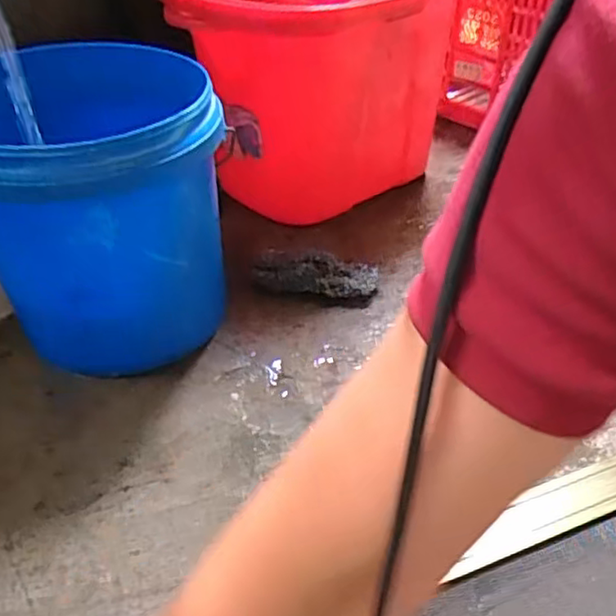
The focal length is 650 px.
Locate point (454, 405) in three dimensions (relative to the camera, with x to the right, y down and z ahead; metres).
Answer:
(0.045, 0.030, 0.192)

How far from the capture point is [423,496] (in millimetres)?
202

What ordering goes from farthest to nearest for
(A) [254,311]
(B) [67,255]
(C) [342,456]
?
(A) [254,311]
(B) [67,255]
(C) [342,456]

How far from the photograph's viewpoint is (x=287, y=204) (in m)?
1.005

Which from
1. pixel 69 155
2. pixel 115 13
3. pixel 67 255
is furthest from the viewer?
pixel 115 13

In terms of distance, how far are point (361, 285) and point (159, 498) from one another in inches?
14.29

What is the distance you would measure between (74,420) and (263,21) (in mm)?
470

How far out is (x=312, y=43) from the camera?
0.772 metres

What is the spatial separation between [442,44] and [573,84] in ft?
2.834

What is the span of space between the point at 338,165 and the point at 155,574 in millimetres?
647

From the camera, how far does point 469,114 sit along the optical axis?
133.4 cm

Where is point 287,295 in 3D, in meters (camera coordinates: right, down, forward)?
(-0.022, -0.012, 0.821)

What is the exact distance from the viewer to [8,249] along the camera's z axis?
61.4 centimetres

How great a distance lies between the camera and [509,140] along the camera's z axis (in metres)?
0.175

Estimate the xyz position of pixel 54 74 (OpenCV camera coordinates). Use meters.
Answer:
(-0.272, -0.250, 0.756)

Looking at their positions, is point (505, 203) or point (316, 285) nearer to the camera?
point (505, 203)

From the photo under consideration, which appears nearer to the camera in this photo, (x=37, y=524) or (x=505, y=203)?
(x=505, y=203)

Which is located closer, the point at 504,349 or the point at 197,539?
the point at 504,349

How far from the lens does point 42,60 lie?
0.745m

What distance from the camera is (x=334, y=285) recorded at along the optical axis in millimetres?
811

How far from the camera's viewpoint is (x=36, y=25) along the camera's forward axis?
1257 millimetres

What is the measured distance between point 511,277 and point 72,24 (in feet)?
4.307

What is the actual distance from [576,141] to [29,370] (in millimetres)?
688
